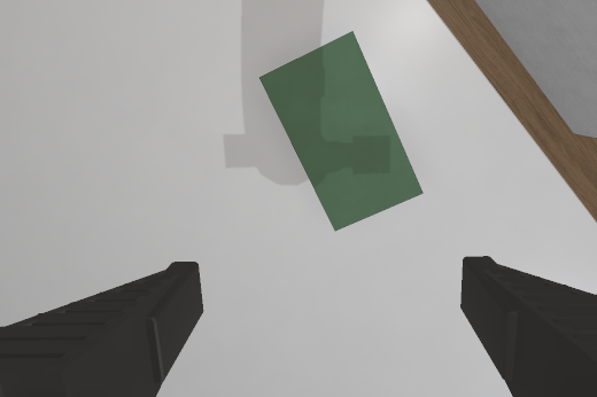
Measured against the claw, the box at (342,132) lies right.
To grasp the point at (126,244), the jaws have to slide left.
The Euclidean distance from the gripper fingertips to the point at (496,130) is 36.9 cm.
